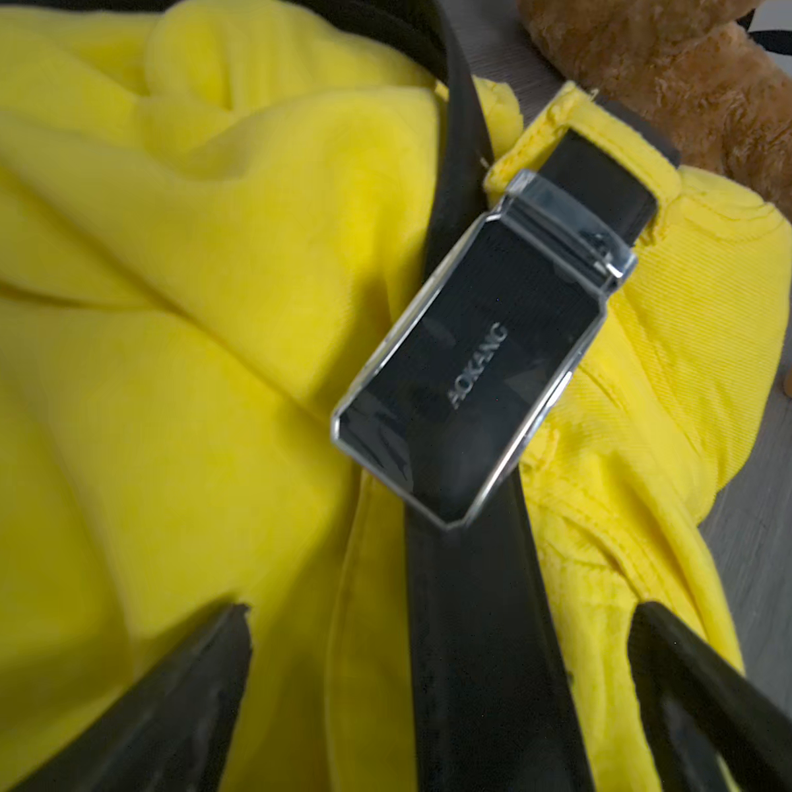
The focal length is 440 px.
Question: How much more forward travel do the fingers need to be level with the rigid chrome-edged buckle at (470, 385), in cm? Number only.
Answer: 1.9

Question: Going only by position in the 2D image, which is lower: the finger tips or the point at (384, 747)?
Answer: The point at (384, 747).

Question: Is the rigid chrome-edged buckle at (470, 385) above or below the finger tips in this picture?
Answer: Above.

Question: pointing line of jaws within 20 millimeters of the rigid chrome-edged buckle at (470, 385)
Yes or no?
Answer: No.

